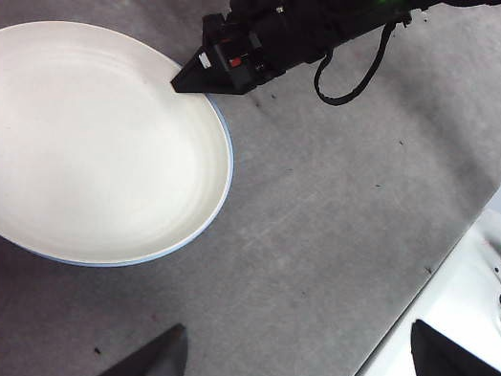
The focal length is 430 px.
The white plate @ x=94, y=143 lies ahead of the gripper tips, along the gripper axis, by 8.9 inches.
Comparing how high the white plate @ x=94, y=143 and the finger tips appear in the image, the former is higher.
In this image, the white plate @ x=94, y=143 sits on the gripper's left.
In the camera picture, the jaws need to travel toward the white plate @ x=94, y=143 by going up.
